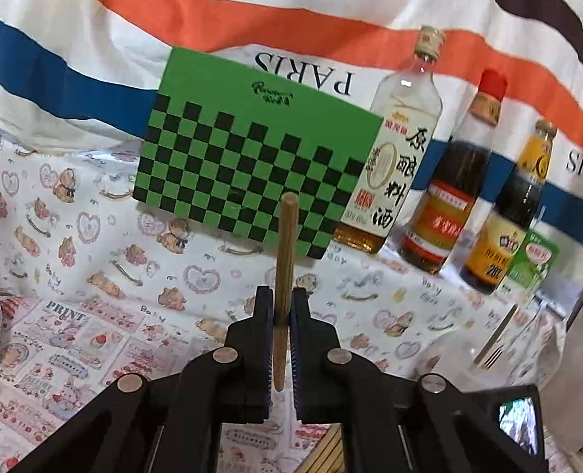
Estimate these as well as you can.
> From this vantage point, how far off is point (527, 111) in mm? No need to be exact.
I'd estimate 281 mm.
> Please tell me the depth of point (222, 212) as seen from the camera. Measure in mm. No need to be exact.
Point (222, 212) sits about 243 mm away.
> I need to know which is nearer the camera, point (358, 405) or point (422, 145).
I'd say point (358, 405).
